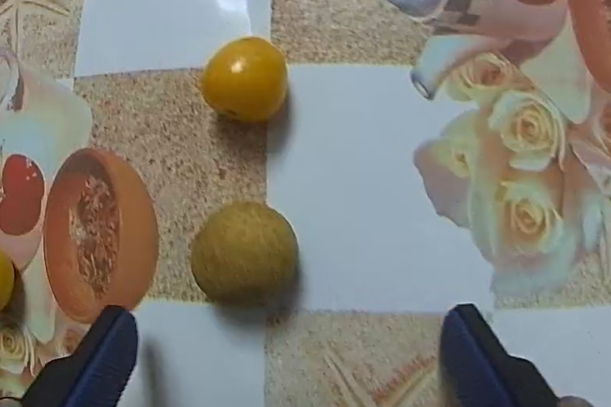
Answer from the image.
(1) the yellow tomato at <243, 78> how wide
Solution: roughly 2.1 centimetres
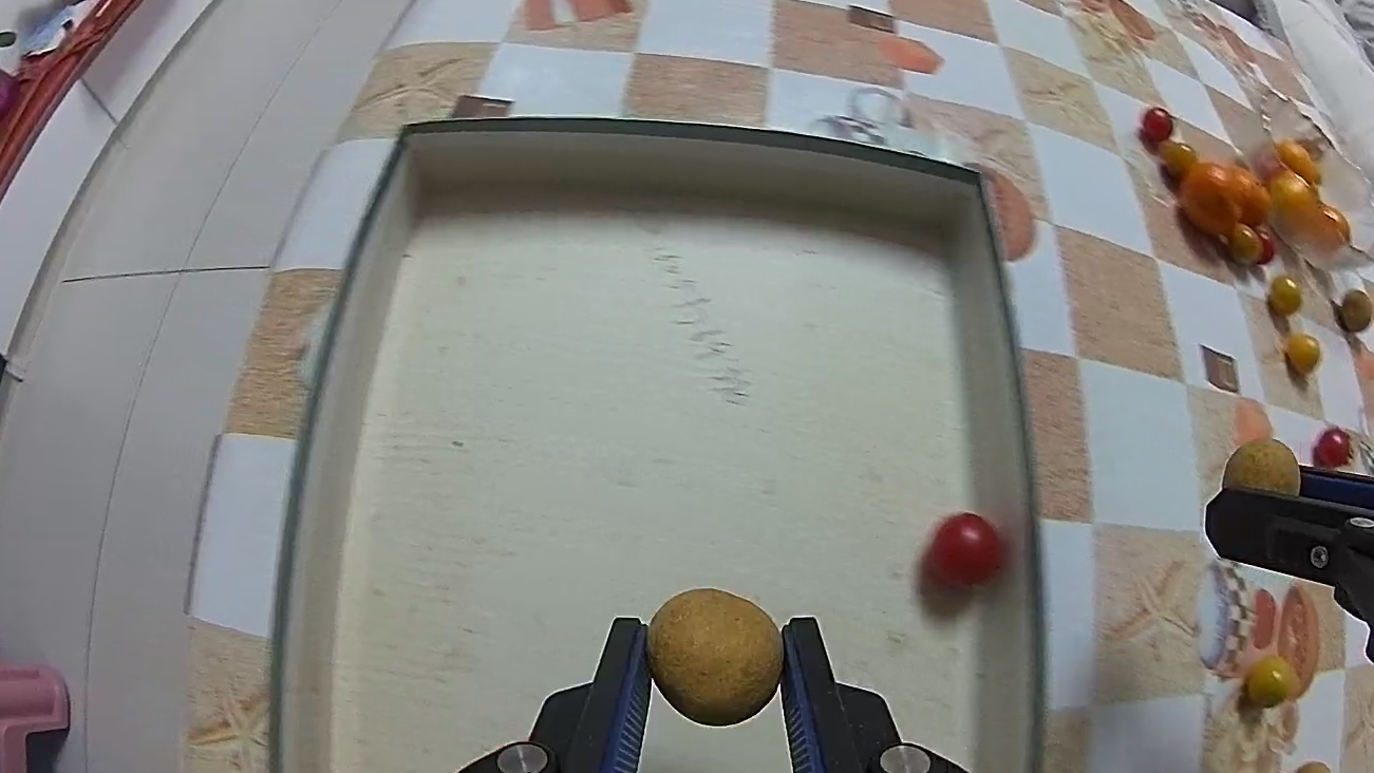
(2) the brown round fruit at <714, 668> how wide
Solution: roughly 2.3 centimetres
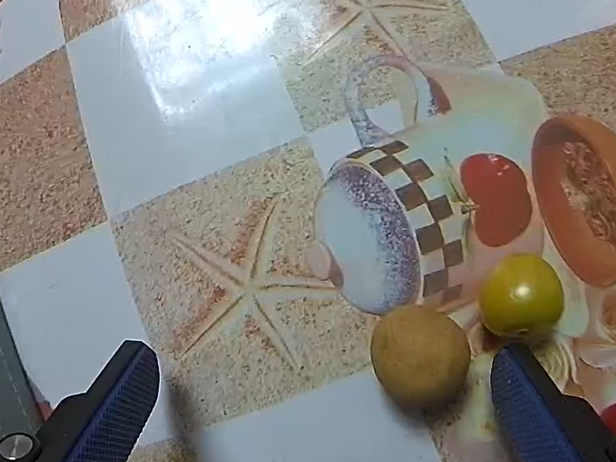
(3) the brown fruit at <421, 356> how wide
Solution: roughly 2.3 centimetres
